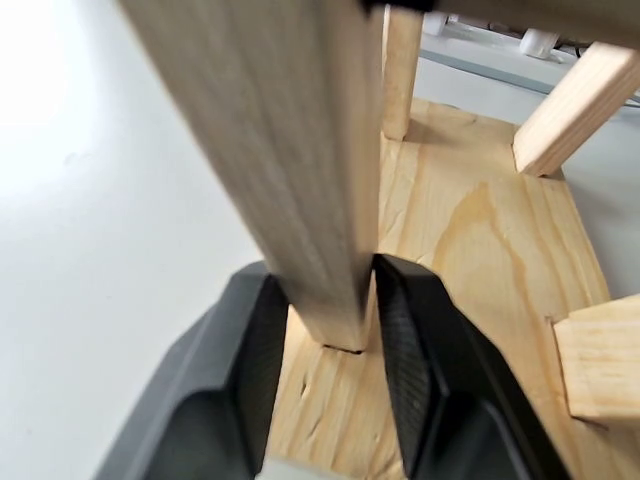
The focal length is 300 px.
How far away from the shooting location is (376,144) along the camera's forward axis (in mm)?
70

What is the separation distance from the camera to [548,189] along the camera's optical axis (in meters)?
0.182

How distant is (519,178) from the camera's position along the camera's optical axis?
184 mm

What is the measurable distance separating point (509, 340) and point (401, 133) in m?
0.129

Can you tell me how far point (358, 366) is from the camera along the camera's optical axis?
0.349 ft

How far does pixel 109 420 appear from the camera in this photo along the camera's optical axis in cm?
10.3

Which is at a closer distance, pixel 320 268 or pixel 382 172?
pixel 320 268

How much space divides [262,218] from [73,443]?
10.7cm

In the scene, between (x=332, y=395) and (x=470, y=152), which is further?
(x=470, y=152)

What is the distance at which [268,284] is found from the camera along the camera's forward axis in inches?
2.83

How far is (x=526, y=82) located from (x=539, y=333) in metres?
0.354

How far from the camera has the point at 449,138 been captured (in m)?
0.199

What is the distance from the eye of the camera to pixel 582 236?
16.2cm

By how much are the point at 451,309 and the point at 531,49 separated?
42.9 centimetres

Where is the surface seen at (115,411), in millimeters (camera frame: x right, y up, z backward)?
(-73, -55, -105)

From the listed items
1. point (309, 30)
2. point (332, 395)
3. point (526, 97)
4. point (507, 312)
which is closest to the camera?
point (309, 30)

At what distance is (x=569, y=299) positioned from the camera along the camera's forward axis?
13.6 centimetres

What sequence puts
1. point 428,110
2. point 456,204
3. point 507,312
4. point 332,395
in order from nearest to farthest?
point 332,395 → point 507,312 → point 456,204 → point 428,110

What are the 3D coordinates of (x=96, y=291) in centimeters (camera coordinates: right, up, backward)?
(-10.0, -1.7, -13.2)

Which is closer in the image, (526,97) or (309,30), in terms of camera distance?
(309,30)

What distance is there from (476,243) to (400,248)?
40 mm

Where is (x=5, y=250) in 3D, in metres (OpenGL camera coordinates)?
(-0.148, 0.001, -0.138)

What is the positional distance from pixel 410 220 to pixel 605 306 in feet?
0.266
